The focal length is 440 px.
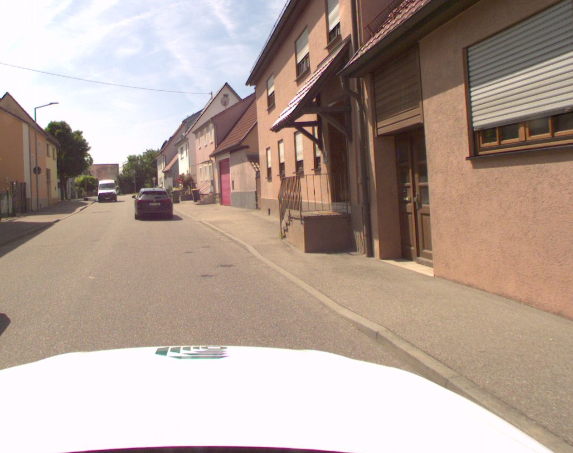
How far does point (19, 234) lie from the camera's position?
524 inches

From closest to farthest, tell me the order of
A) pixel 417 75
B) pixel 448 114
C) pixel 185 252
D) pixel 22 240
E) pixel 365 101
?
1. pixel 448 114
2. pixel 417 75
3. pixel 365 101
4. pixel 185 252
5. pixel 22 240

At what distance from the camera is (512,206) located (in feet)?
17.6

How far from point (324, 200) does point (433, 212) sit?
14.5ft

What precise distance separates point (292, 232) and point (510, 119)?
5.63 m

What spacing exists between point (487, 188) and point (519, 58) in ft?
4.67

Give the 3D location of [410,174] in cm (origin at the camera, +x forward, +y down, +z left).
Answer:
(798, -88, -196)

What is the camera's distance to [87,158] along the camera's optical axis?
185ft

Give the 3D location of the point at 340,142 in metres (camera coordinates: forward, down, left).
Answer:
(10.43, -1.91, -1.12)

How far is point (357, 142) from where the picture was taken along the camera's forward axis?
29.0ft

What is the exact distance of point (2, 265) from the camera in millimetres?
5352

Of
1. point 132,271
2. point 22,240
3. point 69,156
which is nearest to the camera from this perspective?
point 132,271

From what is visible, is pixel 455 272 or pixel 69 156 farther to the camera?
pixel 69 156

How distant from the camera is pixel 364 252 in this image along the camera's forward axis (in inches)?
350

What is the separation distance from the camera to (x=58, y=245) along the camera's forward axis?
1086 cm

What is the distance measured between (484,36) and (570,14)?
1.19 meters

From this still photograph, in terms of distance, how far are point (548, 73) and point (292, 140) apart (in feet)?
31.5

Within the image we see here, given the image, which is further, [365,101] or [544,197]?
[365,101]

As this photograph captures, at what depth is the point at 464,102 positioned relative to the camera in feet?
19.3

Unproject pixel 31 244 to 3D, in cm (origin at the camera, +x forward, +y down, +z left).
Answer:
(1134, 58, 721)

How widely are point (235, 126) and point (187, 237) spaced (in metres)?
19.2

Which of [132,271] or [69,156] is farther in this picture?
[69,156]

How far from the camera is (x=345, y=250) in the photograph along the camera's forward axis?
9363 mm
